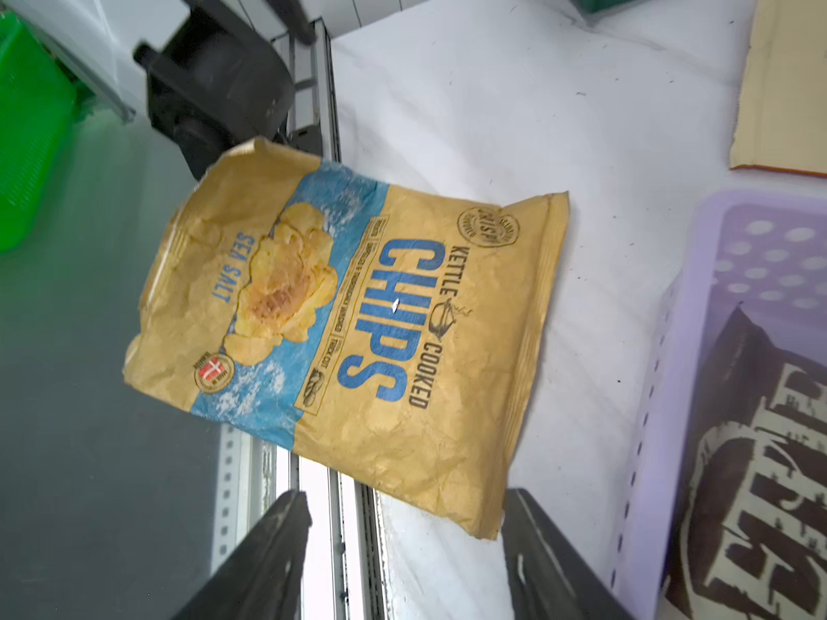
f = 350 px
| sideways offset of the lilac basket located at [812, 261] from fingertips (cm; positive means left) | -20.2 |
| the brown Kettle potato chips bag located at [343, 304] separation from fingertips (cm) | 17.5 |
| remaining stroke from the fingertips to the lilac basket (cm) | 10.3 |
| wrist frame vert delta from the gripper axis to the lilac basket (cm; positive means up) | 3.1 |
